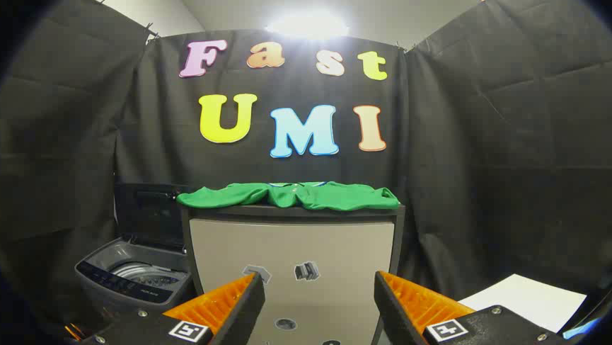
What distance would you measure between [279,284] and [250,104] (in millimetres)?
1096

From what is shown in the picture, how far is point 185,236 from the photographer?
1.158 ft

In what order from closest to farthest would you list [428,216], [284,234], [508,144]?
1. [284,234]
2. [508,144]
3. [428,216]

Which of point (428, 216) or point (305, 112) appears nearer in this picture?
point (428, 216)

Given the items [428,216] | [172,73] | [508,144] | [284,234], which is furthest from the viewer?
[172,73]

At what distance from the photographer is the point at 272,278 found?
0.34 meters

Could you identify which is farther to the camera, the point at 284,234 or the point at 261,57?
the point at 261,57

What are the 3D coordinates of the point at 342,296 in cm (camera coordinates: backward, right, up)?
(-33.9, 5.7, -24.1)

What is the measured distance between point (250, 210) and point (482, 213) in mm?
895

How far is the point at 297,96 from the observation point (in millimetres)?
1214

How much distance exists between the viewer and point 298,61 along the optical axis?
124.4cm

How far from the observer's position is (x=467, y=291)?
67.3cm

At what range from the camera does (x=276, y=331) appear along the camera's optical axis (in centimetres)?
35.1

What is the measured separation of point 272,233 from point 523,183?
2.789ft

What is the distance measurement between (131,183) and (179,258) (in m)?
0.33

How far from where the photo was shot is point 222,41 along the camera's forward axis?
1.18m

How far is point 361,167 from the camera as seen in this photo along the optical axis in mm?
1185

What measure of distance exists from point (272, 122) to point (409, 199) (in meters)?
0.86

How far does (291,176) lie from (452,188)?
2.569 ft

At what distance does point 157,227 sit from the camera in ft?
2.07

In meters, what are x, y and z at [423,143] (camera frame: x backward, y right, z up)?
(-1.070, 0.596, 0.175)

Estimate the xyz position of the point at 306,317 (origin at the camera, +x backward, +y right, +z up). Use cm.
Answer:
(-34.5, -0.5, -30.2)
